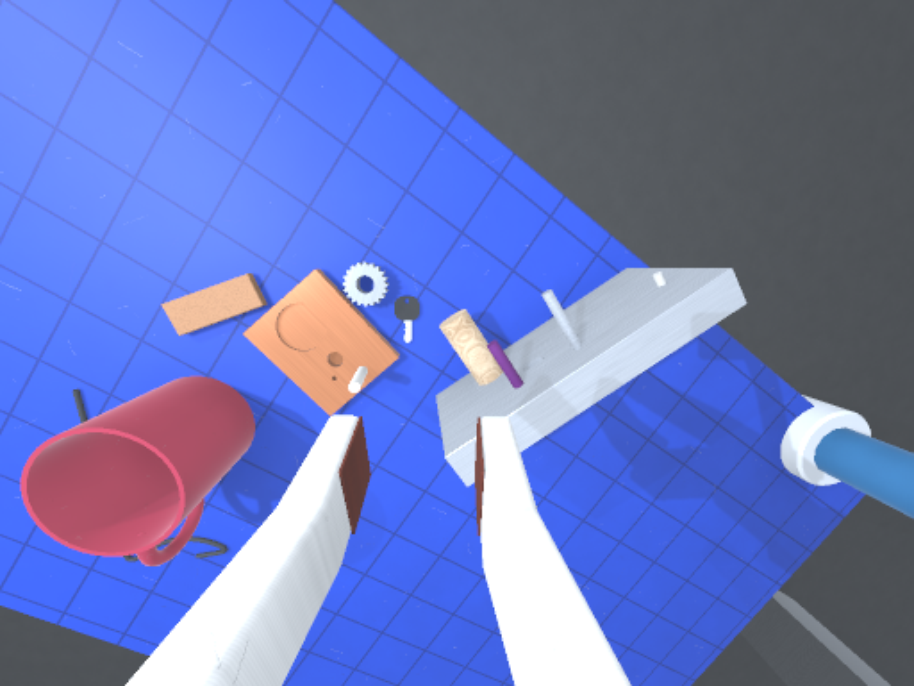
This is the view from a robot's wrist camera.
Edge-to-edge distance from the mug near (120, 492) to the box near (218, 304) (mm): 37 mm
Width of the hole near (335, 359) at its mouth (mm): 13 mm
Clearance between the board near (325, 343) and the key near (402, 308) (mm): 12 mm
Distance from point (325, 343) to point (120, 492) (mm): 184 mm
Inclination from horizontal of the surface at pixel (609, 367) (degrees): 0 deg
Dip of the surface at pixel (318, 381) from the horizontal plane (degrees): 0 deg
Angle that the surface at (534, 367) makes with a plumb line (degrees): 1 deg
